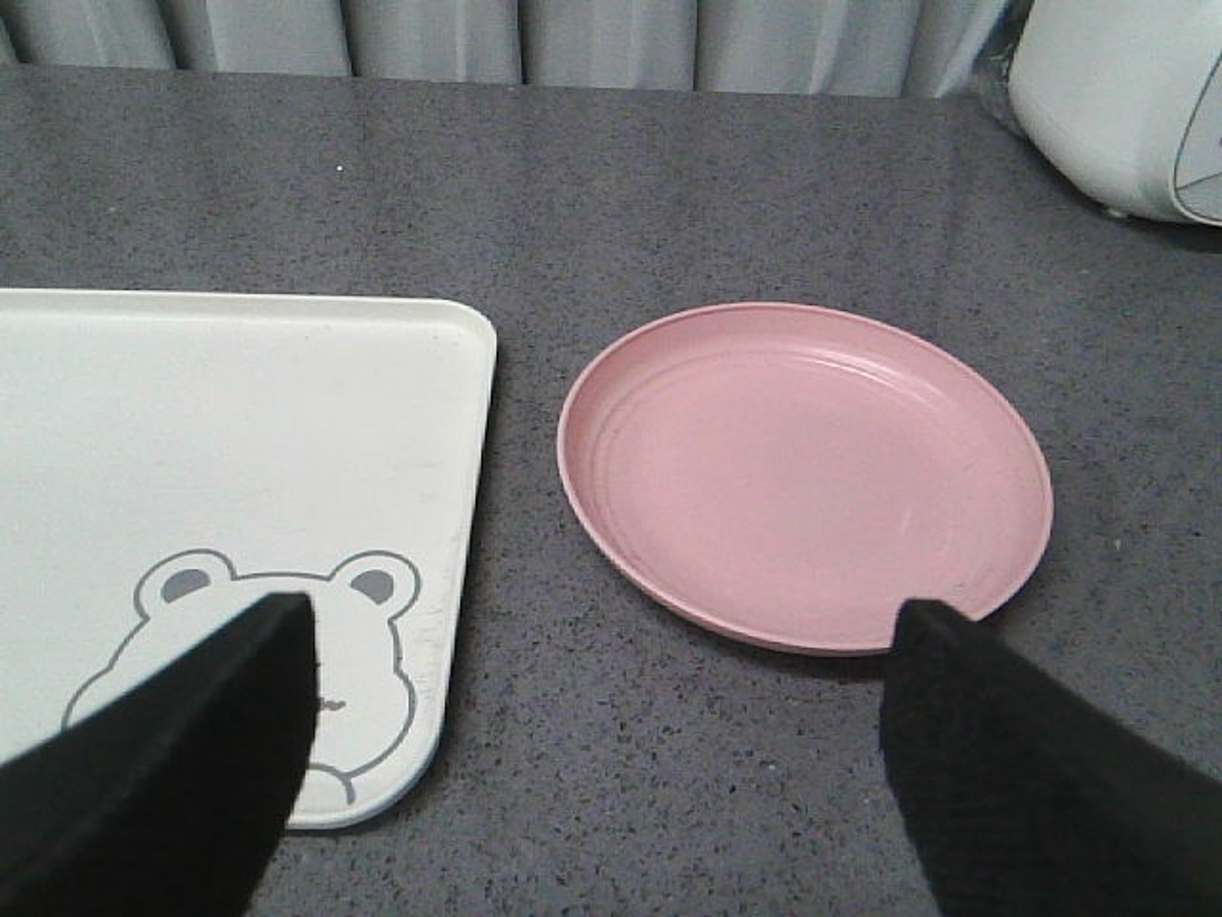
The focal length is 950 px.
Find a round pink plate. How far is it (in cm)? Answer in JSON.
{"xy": [791, 469], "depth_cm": 41.3}
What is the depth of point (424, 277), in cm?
52.3
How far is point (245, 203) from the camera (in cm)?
57.7
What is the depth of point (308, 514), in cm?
38.8
